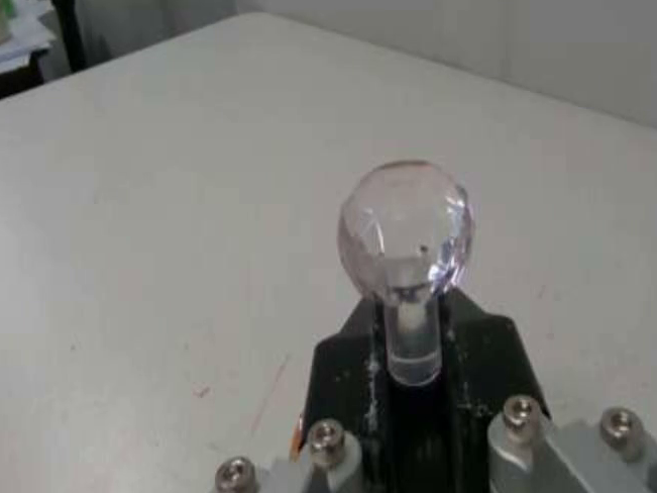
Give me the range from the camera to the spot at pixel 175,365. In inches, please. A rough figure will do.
It's 8 inches away.
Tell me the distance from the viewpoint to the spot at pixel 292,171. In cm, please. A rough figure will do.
30 centimetres or so.
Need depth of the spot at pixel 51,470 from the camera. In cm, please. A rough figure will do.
That's 17 centimetres.
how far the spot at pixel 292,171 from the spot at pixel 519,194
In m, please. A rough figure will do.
The distance is about 0.13 metres.
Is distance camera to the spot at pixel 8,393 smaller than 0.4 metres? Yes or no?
yes
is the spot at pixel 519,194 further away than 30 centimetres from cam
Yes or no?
no
